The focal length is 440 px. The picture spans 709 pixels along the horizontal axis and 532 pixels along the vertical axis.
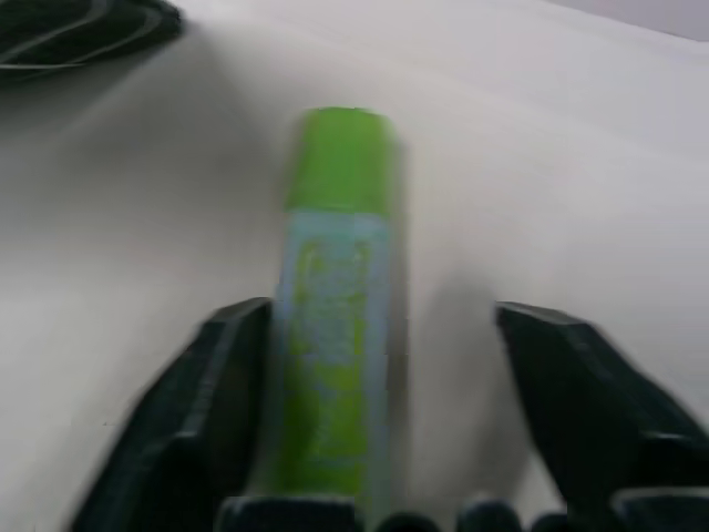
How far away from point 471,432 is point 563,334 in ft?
0.106

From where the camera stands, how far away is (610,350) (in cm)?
7.1

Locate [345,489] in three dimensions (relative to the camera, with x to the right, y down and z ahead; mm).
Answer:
(-1, 41, 79)

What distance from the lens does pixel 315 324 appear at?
0.091m

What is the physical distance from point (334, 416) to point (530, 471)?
0.139 feet

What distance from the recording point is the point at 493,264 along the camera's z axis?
0.376 feet

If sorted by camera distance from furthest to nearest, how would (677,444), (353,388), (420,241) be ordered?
(420,241) > (353,388) > (677,444)

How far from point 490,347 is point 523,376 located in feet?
0.050

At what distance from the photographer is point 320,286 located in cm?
9.5

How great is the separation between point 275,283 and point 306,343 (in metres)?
0.027

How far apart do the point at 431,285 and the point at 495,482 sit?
46 mm

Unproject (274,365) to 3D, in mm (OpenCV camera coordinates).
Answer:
(-15, 20, 90)

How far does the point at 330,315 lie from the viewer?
92 mm

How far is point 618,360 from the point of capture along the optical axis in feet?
0.227

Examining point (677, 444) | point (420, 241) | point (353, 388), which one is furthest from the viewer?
point (420, 241)

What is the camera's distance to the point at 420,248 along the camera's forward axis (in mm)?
117

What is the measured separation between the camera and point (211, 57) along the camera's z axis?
15.7 centimetres

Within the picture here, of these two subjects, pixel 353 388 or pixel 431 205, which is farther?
pixel 431 205

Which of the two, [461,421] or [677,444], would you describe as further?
[461,421]

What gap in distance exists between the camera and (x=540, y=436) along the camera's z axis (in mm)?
80

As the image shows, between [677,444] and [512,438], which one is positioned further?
[512,438]

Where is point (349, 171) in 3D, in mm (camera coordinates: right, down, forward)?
(0, -24, 112)
